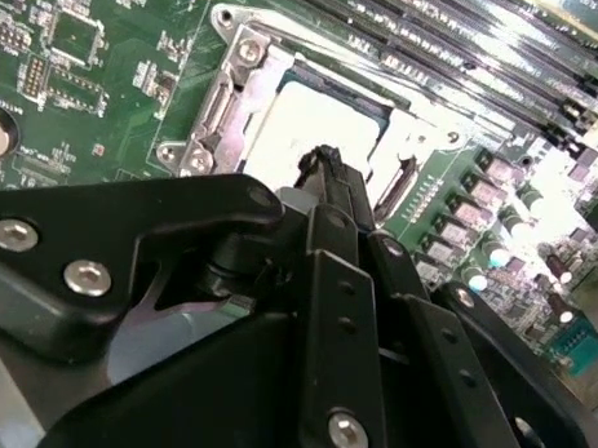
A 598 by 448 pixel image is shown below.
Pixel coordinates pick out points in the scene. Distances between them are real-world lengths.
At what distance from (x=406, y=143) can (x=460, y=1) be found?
52 millimetres

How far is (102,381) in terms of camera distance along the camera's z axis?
74mm

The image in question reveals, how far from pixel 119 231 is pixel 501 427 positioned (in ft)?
0.224

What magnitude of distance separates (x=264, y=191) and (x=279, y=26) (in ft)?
0.276

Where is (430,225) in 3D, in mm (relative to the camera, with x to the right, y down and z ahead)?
(56, 0, 218)

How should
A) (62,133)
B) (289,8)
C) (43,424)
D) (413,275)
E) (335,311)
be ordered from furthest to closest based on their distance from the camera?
(62,133)
(289,8)
(413,275)
(335,311)
(43,424)

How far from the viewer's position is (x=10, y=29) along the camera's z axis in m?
0.180

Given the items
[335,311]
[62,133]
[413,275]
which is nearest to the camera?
[335,311]

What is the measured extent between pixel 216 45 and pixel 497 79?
0.102 meters

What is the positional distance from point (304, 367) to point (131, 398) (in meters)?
0.024

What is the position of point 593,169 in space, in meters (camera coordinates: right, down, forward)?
(0.118, -0.022, 0.205)

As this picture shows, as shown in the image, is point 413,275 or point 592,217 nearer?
point 413,275

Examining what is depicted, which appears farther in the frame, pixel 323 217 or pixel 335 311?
pixel 323 217

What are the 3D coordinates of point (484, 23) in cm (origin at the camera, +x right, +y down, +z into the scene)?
(6.4, -6.9, 17.5)

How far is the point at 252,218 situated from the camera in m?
0.108

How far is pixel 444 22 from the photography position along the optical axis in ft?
0.574

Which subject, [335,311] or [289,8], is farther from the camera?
[289,8]

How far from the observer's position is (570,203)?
0.696 feet

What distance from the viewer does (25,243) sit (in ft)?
0.240

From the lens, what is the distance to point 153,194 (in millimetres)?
98

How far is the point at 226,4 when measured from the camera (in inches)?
6.89

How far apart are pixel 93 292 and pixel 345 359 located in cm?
3.8

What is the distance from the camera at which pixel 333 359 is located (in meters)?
0.076
